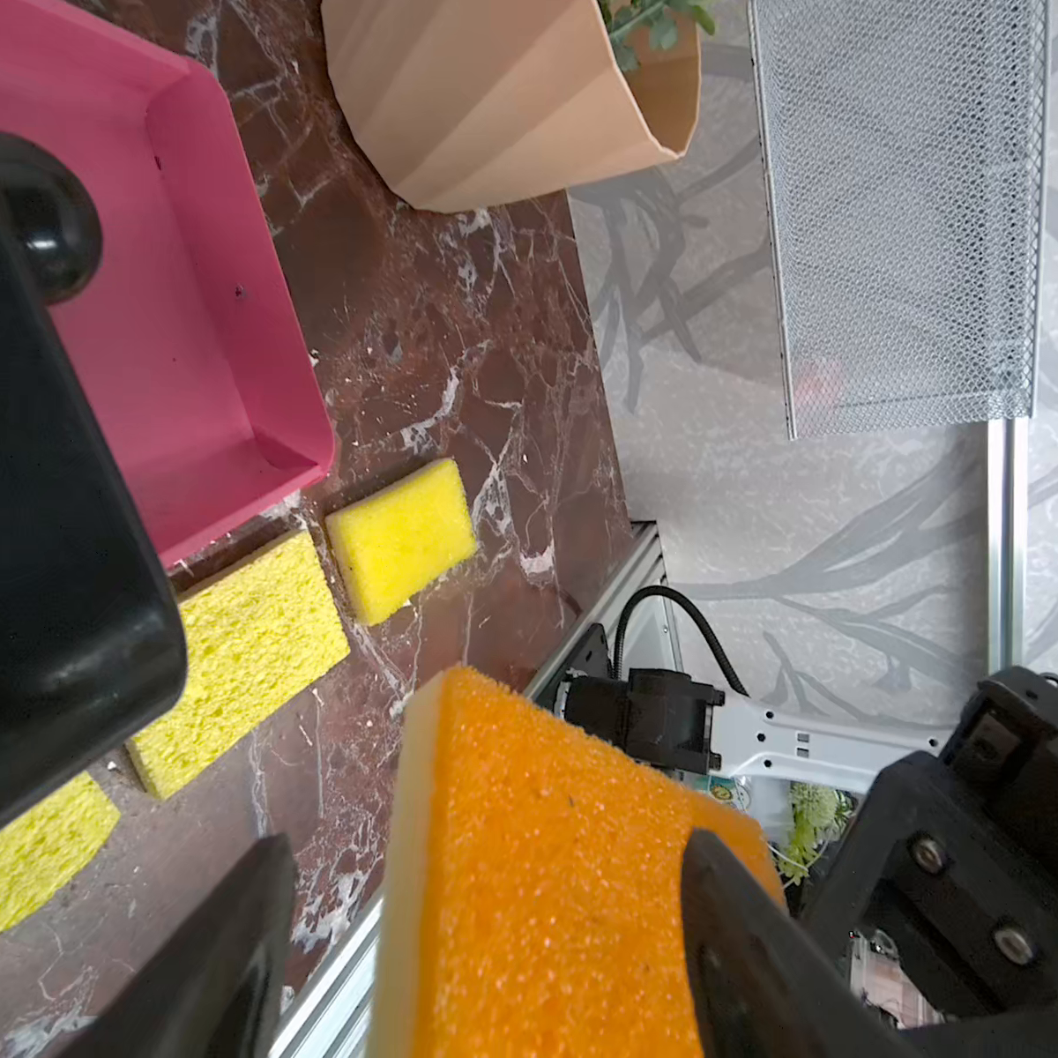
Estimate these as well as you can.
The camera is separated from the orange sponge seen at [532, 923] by 10.0 cm.
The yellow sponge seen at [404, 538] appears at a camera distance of 39.6 cm.
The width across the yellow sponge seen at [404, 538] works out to 6.9 cm.
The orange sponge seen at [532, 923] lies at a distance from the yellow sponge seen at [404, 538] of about 30.8 cm.
